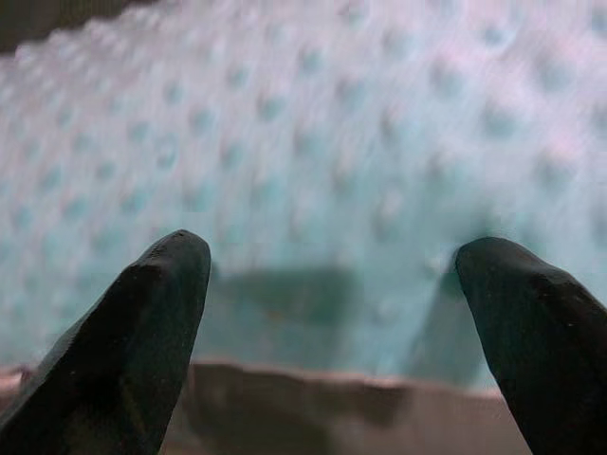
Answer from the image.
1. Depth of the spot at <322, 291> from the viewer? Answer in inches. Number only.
4.5
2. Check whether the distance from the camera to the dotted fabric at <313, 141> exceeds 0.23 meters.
no
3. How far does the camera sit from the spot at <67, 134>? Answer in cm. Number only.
14.7
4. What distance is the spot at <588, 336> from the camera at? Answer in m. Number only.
0.060
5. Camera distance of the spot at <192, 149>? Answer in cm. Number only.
12.7
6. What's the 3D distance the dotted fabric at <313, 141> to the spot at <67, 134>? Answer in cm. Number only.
10.1
